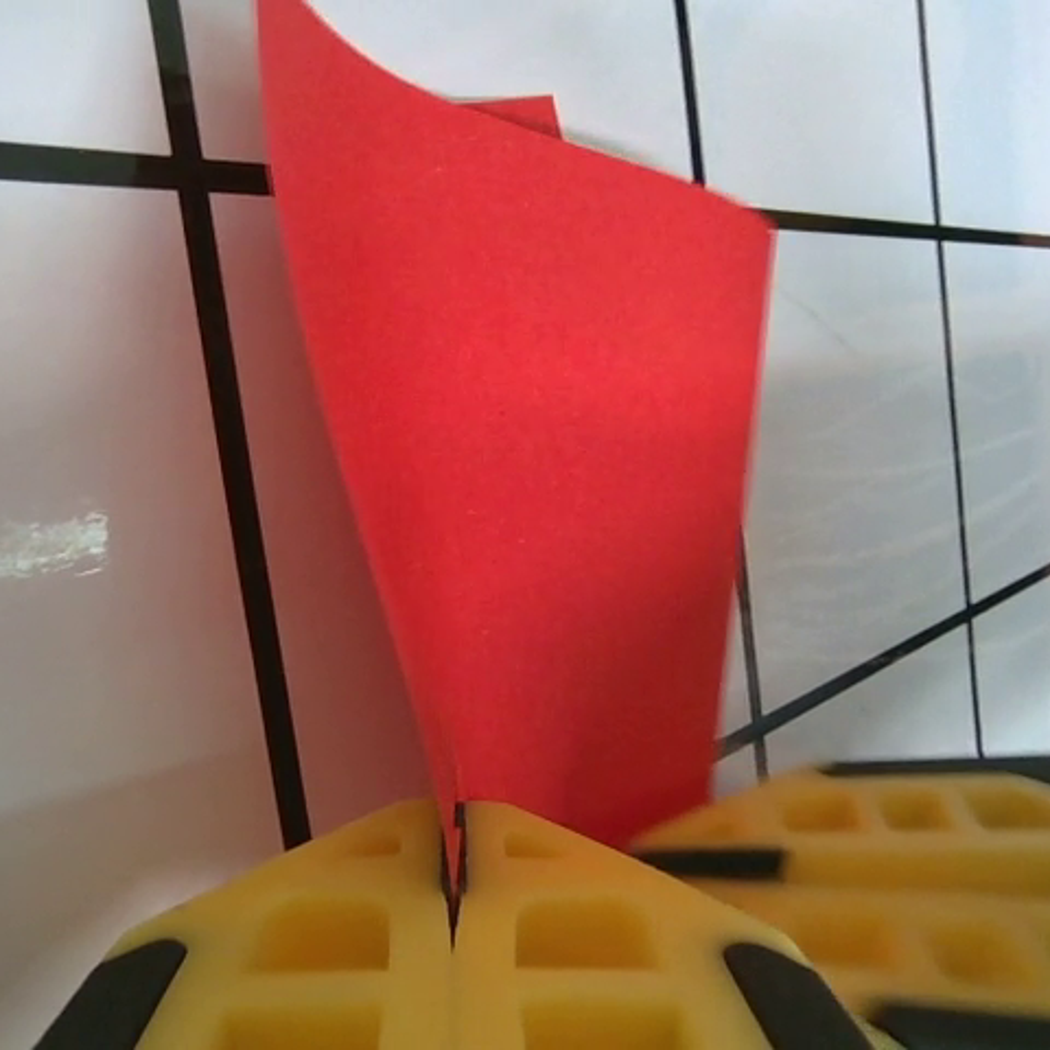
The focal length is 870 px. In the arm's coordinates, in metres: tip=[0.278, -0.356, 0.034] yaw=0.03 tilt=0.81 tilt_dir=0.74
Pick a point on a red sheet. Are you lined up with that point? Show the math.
Red sheet: at (537, 484)
Where the gripper would land if it went straight down: (333, 795)
Offset right in the picture ≈ 0.031 m
Offset up in the picture ≈ 0.042 m
Picture right, in the arm's axes = (cos(yaw), sin(yaw)) = (cos(0.03), sin(0.03)) = (1.000, 0.030)
Picture up, in the arm's axes = (-sin(yaw), cos(yaw)) = (-0.030, 1.000)
Move = offset right × picture right + offset up × picture up = 0.031 × (1.000, 0.030) + 0.042 × (-0.030, 1.000) = (0.030, 0.043) m
Goal = tip + move = (0.278, -0.356) + (0.030, 0.043) = (0.308, -0.313) m
Length of the move = √(0.030² + 0.043²) = 0.052 m
Lined up (within 0.02 m)? 0.052 ≥ 0.02, so no
